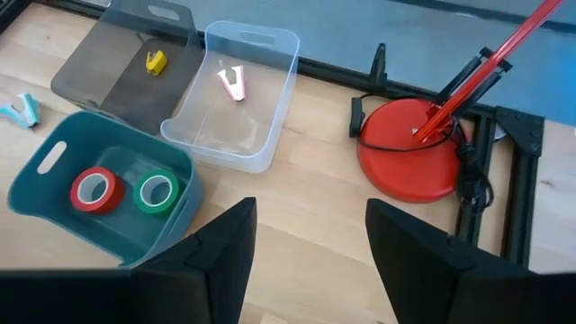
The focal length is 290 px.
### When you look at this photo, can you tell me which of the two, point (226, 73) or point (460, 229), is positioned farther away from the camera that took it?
point (226, 73)

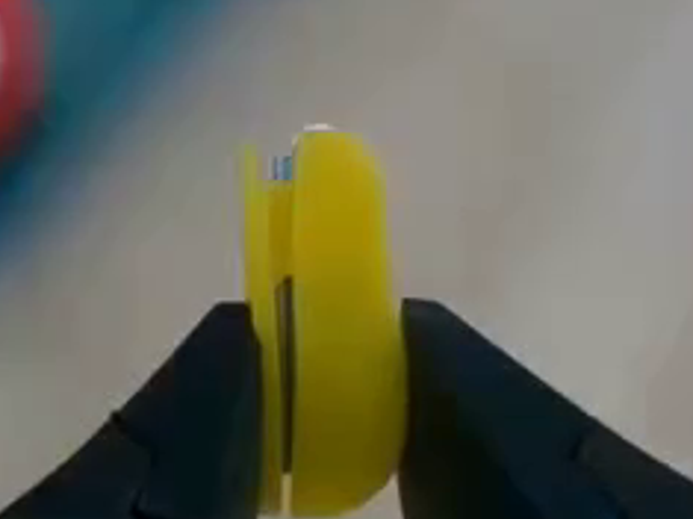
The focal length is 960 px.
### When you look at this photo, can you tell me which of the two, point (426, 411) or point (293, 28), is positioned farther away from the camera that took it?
point (293, 28)

